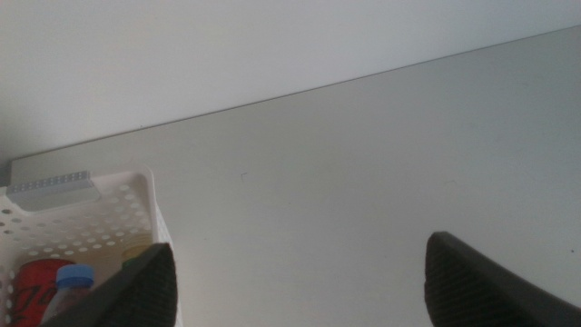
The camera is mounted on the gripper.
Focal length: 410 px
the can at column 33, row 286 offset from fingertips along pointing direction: 0.242 metres
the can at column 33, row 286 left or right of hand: left
